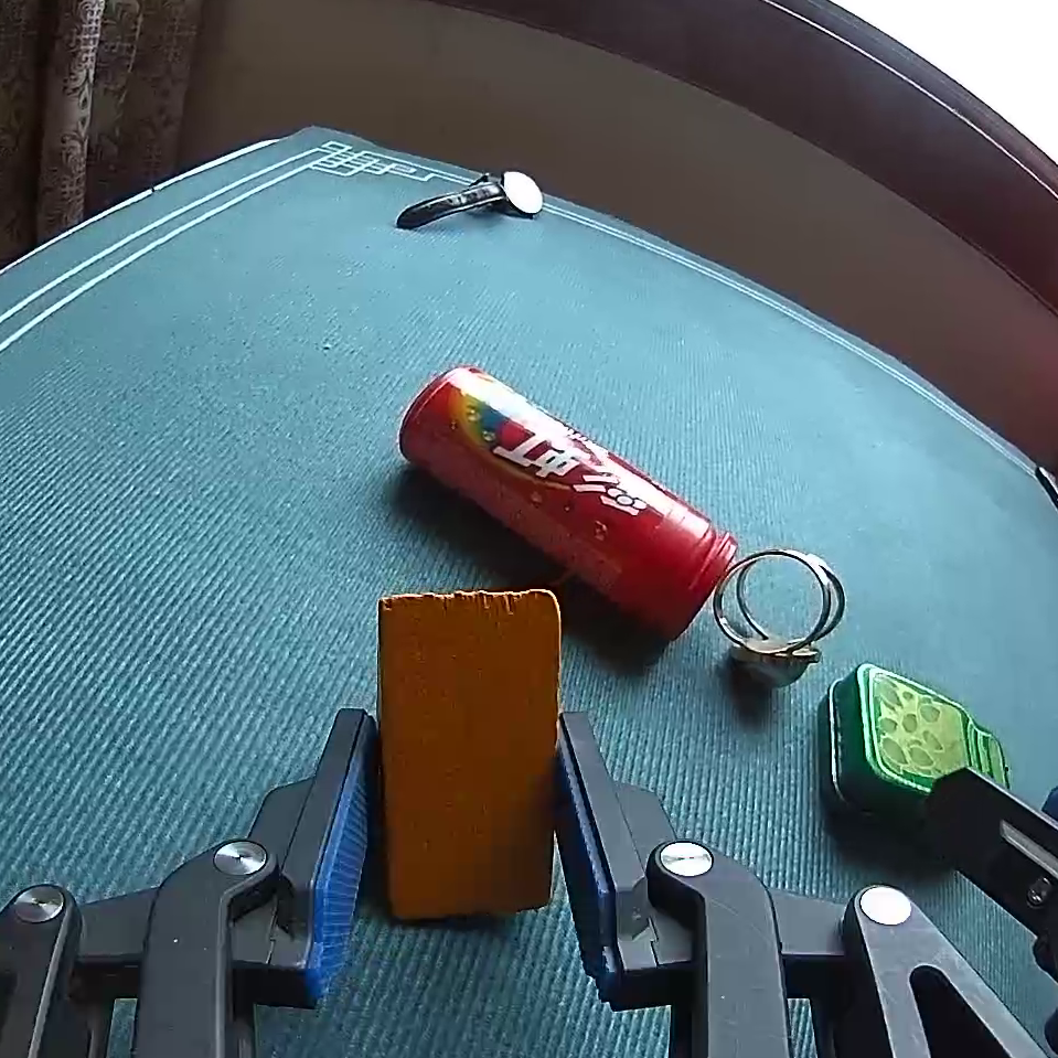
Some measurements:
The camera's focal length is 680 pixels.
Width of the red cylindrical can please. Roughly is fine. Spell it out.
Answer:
Three centimetres.
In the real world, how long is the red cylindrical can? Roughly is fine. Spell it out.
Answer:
Nine centimetres.
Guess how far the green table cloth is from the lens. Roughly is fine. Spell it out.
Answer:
Thirteen centimetres.
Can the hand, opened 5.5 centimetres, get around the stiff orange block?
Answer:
Yes.
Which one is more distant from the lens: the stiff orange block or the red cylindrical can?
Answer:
The red cylindrical can.
